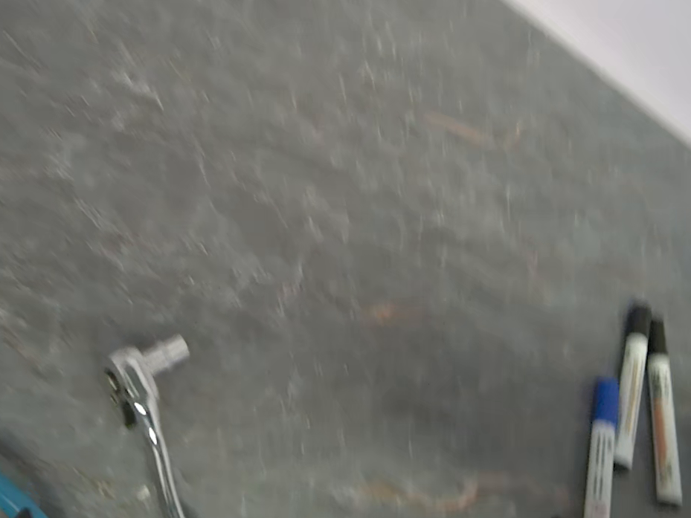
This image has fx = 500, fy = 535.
The camera depth at the spot at [355, 438] is 29.1 centimetres.
A straight line from the spot at [541, 188] to the spot at [132, 13] would be 34.1 centimetres long.
From where the picture was taken, the spot at [431, 21] is about 45.7 centimetres away.
Of the spot at [426, 356] and the spot at [483, 264], the shallower in depth is the spot at [426, 356].
